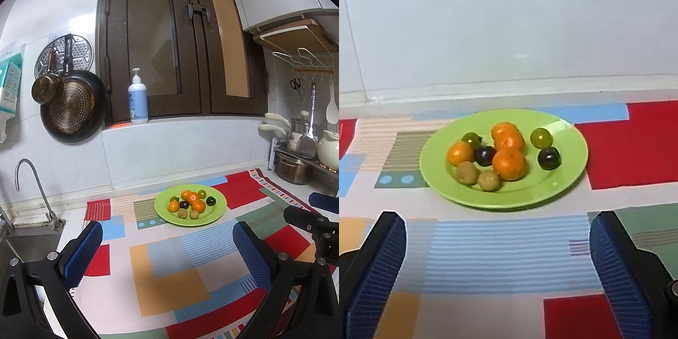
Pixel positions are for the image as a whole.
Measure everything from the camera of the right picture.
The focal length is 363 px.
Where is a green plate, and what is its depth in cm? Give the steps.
Pixel: (568, 168)
Edge pixels: (419, 160), (587, 160)
Span in pixels = 587 − 419 = 168 px
Actual span ≈ 21.6 cm
Distance = focal length × actual span / span in pixels = 363 × 21.6 / 168 = 46.7 cm
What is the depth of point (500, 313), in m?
0.283
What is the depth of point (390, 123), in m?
0.571
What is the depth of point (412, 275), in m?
0.324
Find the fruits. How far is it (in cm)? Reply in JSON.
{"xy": [501, 157], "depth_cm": 43.0}
